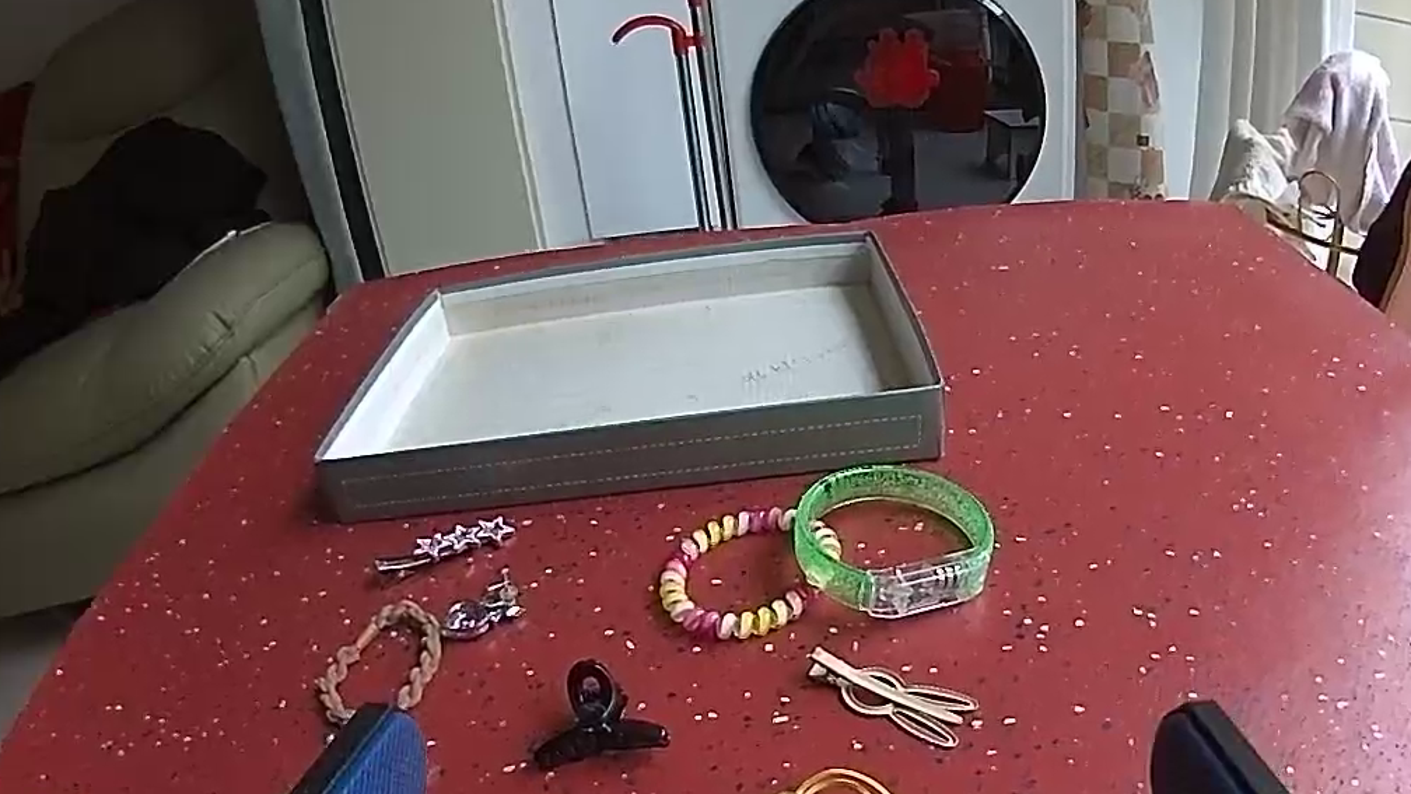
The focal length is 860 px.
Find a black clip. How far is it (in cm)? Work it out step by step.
Position in the image: (601, 733)
Edge pixels: (583, 661), (603, 756)
Size in pixels = √((603 − 583)² + (756 − 661)²) = 97 px
True size ≈ 3.0 cm
Depth = focal length × true size / size in pixels = 860 × 3.0 / 97 = 26.6 cm
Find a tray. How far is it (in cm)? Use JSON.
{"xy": [780, 353], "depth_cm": 46.6}
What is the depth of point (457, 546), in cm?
34.5
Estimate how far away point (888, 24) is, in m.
1.254
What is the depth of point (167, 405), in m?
0.890
